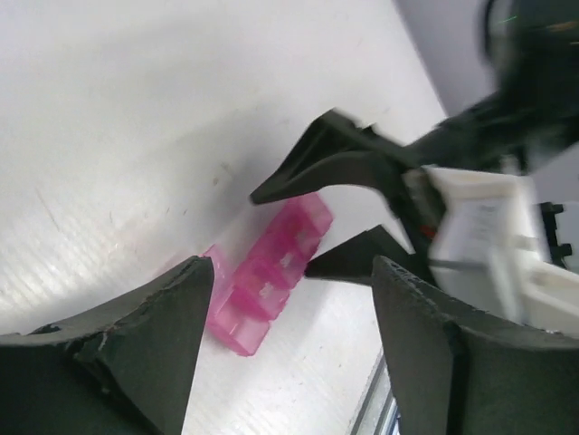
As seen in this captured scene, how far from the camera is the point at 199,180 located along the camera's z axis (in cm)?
25.1

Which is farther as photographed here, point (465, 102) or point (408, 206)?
point (465, 102)

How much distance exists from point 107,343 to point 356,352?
0.295m

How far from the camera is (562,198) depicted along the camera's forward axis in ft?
2.151

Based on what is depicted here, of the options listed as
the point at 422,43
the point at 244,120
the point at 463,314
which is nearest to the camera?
the point at 463,314

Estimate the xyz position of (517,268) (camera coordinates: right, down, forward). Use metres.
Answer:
(0.085, 0.018, 0.132)

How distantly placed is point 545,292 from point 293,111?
0.257 metres

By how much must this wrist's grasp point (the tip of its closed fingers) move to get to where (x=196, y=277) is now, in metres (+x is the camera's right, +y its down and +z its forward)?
(-0.034, 0.002, -0.021)

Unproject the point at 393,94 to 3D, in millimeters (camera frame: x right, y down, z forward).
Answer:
(146, -178, 498)

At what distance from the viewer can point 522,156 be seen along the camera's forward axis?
0.680 ft

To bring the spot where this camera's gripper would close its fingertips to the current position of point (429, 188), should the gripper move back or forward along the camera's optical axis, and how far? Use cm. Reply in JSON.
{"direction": "forward", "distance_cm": 3.2}

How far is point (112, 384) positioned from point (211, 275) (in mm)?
83

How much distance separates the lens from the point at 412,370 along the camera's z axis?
9.8cm

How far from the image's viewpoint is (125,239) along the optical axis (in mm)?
207

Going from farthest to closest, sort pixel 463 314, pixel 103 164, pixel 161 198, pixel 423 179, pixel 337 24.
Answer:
pixel 337 24
pixel 161 198
pixel 103 164
pixel 423 179
pixel 463 314

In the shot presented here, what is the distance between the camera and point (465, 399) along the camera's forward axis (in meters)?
0.069

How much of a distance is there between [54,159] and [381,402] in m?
0.338

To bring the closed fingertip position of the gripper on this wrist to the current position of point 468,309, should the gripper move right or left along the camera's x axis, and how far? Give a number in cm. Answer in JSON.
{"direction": "right", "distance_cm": 4.5}

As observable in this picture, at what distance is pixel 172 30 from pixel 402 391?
275 millimetres

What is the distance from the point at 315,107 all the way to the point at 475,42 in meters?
0.403

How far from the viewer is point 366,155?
0.579ft

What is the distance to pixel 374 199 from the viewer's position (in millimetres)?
406

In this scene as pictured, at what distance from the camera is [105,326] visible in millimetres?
75

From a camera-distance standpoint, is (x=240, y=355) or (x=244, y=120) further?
(x=244, y=120)

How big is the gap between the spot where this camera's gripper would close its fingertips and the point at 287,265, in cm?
11.2

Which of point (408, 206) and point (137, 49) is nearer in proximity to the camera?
point (408, 206)

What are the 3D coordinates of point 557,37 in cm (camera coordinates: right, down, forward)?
(11.4, -7.8, 14.9)
